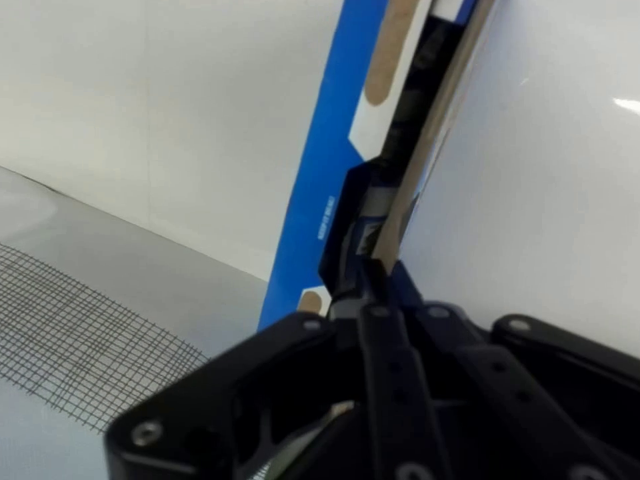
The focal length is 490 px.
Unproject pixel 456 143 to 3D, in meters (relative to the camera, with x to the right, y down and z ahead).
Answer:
(0.081, -0.058, 0.299)

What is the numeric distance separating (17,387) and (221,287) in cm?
14.1

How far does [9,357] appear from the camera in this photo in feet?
0.821

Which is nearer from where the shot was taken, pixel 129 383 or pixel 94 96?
pixel 129 383

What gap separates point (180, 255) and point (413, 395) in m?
0.301

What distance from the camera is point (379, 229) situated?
0.566 feet

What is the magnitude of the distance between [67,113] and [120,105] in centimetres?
4.7

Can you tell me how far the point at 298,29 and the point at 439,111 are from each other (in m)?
0.167

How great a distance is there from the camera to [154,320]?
0.296 m

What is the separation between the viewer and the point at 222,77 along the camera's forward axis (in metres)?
0.317

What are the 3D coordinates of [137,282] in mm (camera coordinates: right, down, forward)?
(-122, 28, 318)

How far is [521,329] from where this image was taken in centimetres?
12.1

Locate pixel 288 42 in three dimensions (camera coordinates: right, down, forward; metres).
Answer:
(-0.020, -0.121, 0.299)

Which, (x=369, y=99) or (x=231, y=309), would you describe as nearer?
(x=369, y=99)

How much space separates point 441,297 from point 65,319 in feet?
0.790

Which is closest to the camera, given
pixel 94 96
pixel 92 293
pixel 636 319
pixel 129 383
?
pixel 129 383

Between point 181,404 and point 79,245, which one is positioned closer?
point 181,404

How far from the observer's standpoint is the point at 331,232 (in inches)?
6.95

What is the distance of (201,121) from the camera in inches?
13.12

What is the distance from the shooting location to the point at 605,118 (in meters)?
0.276

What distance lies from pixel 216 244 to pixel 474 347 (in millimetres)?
288

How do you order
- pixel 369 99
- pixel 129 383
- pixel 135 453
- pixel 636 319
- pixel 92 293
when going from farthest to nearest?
1. pixel 636 319
2. pixel 92 293
3. pixel 129 383
4. pixel 369 99
5. pixel 135 453

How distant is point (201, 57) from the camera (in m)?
0.315
